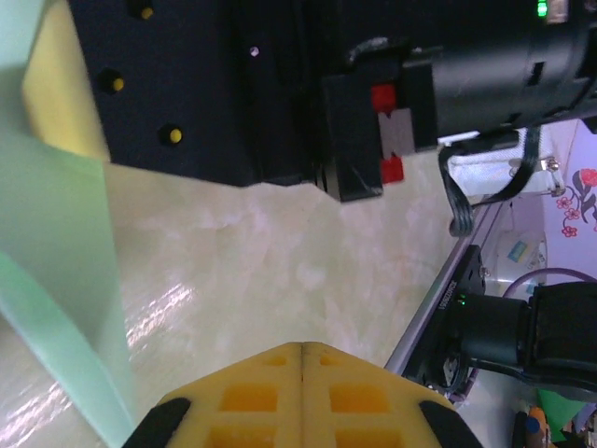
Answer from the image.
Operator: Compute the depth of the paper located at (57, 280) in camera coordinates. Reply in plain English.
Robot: Maybe 113 mm.
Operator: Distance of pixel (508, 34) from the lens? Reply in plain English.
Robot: The depth is 84 mm.
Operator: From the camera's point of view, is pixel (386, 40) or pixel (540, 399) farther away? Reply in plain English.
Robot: Pixel (540, 399) is further away.
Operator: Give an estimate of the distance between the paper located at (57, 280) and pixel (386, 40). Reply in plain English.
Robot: Straight line: 114 mm.
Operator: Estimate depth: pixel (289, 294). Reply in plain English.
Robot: 195 mm.
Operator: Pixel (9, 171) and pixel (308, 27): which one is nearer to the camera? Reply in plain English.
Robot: Pixel (308, 27), it seems.
